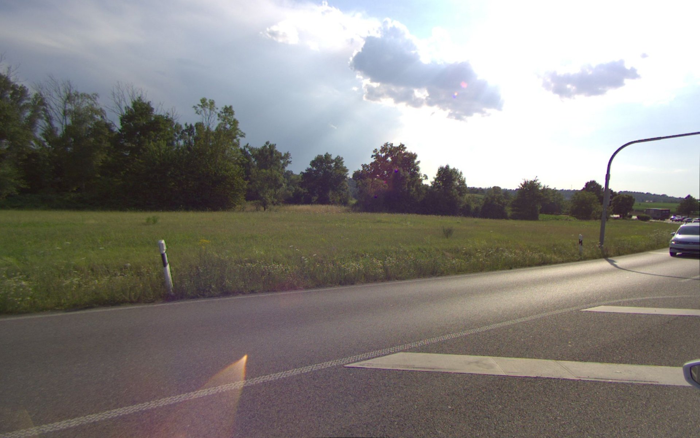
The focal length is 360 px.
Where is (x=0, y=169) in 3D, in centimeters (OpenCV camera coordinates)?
(-3916, -556, 3990)

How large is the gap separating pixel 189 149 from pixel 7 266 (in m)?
38.9

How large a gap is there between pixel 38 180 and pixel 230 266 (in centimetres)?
5442

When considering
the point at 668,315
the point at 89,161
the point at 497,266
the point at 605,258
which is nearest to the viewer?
the point at 668,315

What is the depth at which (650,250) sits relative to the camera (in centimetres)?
1890

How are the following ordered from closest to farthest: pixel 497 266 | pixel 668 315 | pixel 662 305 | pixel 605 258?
pixel 668 315, pixel 662 305, pixel 497 266, pixel 605 258

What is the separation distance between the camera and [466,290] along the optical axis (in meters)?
7.78

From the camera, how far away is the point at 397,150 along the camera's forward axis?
7732 centimetres

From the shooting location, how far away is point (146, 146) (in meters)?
39.0

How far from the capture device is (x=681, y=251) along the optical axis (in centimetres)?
1883

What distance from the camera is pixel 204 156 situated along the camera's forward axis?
45771 millimetres

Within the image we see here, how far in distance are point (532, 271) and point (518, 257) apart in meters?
2.69

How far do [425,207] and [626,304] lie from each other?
56.3 m

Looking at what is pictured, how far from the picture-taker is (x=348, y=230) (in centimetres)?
1568

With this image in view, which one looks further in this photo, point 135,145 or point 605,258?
point 135,145

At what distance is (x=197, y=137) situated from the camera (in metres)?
46.3

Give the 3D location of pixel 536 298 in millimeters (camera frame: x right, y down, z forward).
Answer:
(3620, 1454, 7061)

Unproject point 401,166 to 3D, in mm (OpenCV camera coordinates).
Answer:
(9295, -10136, 68277)

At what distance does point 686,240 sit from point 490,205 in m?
55.2

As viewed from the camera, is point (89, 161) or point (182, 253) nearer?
point (182, 253)

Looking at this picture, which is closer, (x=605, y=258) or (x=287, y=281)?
(x=287, y=281)

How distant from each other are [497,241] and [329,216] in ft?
32.3

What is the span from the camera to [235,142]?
46.5 m
